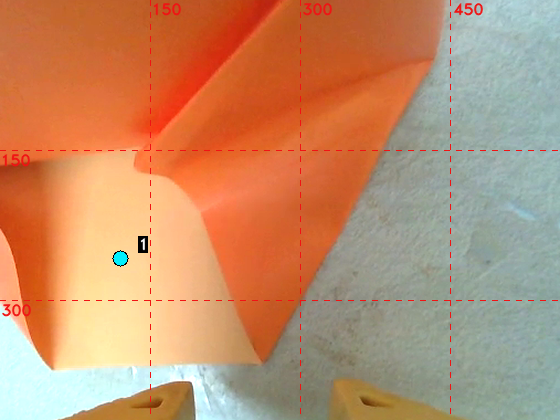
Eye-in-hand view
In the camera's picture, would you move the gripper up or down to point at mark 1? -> up
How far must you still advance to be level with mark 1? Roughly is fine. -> 3 centimeters
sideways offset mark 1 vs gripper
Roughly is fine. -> 4 centimeters to the left
